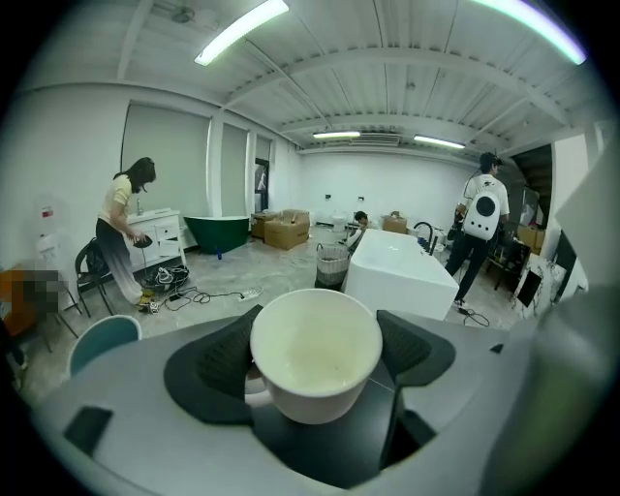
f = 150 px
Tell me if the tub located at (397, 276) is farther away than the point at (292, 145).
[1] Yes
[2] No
2
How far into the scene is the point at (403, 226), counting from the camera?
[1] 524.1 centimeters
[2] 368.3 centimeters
2
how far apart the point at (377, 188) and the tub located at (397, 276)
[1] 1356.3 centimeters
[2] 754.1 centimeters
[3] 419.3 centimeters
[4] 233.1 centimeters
3
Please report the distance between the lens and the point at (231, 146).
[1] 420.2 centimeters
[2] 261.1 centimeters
2
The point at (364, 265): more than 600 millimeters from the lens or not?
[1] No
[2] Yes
2
